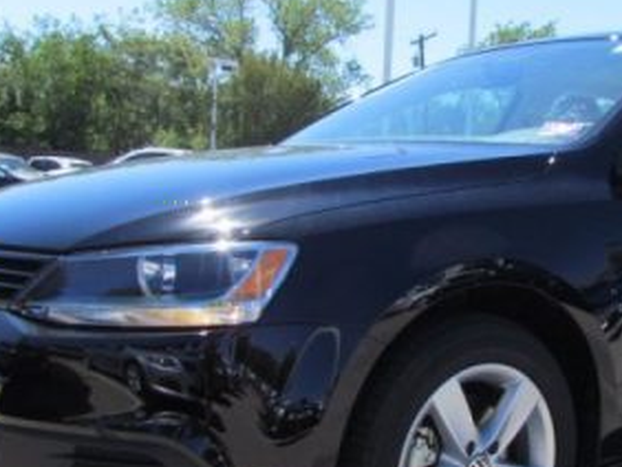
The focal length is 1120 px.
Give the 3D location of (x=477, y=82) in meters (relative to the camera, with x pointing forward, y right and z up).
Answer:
(4.05, 0.61, 0.55)

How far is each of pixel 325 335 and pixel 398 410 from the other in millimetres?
280

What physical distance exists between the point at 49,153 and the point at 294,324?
47.6 meters

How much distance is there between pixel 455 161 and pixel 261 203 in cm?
61

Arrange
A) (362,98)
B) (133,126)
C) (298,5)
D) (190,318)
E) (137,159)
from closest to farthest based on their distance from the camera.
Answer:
1. (190,318)
2. (137,159)
3. (362,98)
4. (133,126)
5. (298,5)

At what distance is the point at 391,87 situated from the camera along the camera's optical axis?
455 cm

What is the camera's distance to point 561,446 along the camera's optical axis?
304 centimetres

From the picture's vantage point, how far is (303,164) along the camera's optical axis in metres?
3.15

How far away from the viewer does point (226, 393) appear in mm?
2525

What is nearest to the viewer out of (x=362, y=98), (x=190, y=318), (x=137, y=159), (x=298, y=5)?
(x=190, y=318)

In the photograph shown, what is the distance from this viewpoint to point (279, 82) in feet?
185

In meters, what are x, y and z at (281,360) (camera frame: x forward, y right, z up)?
(2.55, -0.07, -0.29)

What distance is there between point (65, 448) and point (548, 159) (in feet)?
4.96

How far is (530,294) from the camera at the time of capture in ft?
9.75

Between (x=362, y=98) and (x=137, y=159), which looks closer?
(x=137, y=159)

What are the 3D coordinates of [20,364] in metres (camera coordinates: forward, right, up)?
(2.65, -0.66, -0.30)

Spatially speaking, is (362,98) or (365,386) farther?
(362,98)

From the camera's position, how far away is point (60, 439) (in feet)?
8.49

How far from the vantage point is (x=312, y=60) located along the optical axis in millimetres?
66682

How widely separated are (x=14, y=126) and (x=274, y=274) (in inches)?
1925

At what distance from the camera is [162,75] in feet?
198

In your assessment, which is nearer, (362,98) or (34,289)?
(34,289)

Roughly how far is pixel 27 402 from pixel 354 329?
0.77m
